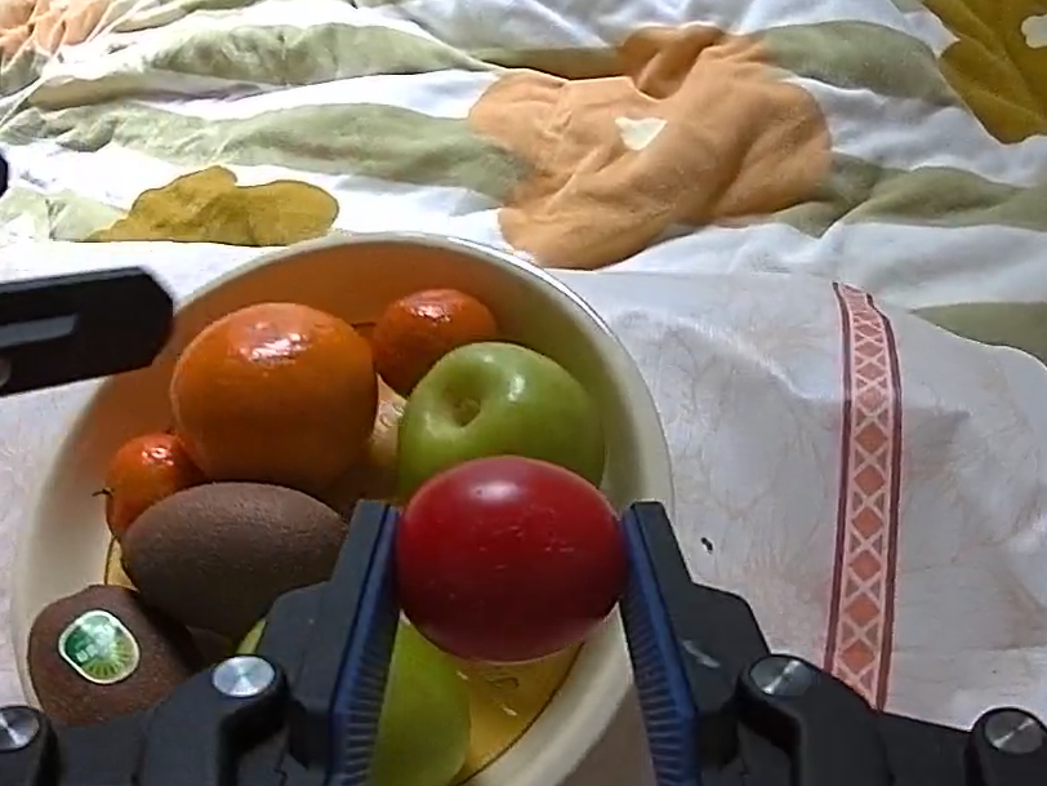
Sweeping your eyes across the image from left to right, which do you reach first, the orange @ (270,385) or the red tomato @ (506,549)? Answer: the orange
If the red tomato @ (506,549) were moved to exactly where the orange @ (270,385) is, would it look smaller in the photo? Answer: yes
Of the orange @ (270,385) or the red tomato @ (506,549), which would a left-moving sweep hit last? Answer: the orange
